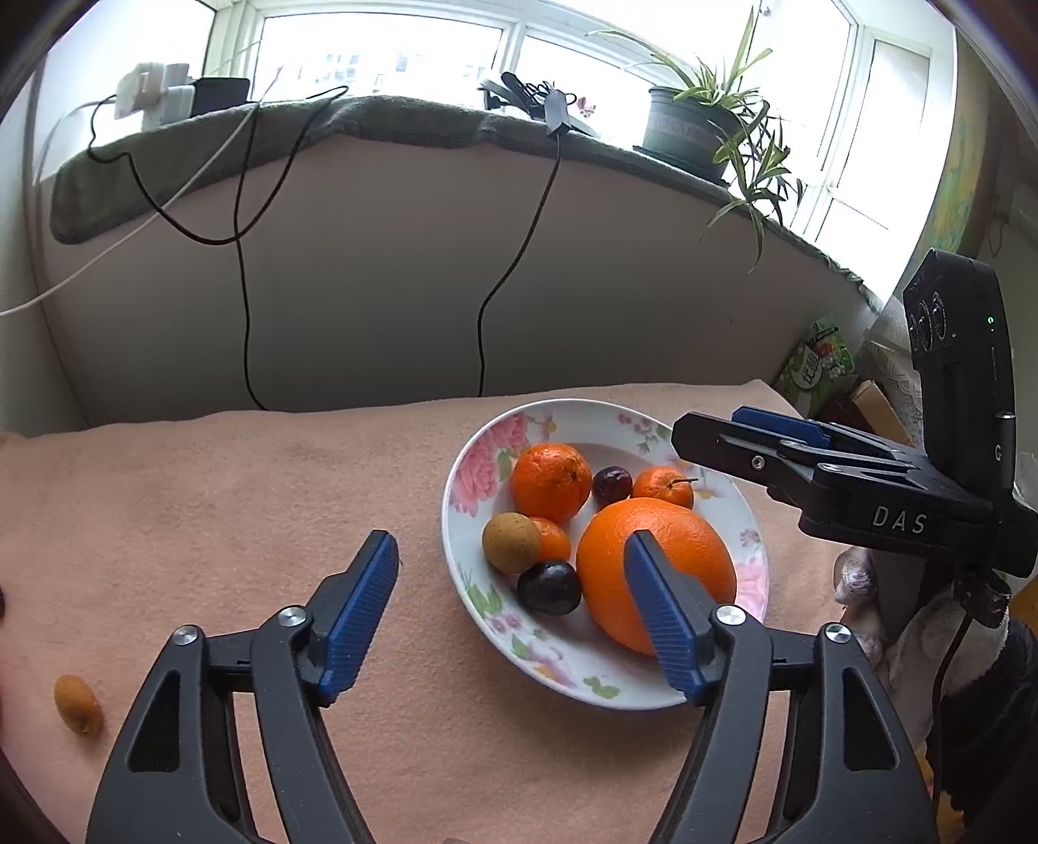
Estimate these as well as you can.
Input: Would swinging the camera right bring the potted plant closer to the middle of the image?
Output: yes
Input: For a time-of-flight sensor at the lens, would the dark fruit at (549, 587) or the potted plant return its echo later? Answer the dark fruit at (549, 587) or the potted plant.
Output: the potted plant
Input: Using a camera frame where z increases straight out from the lens, is the z value of the potted plant larger than that of the dark fruit at (549, 587)?
Output: yes
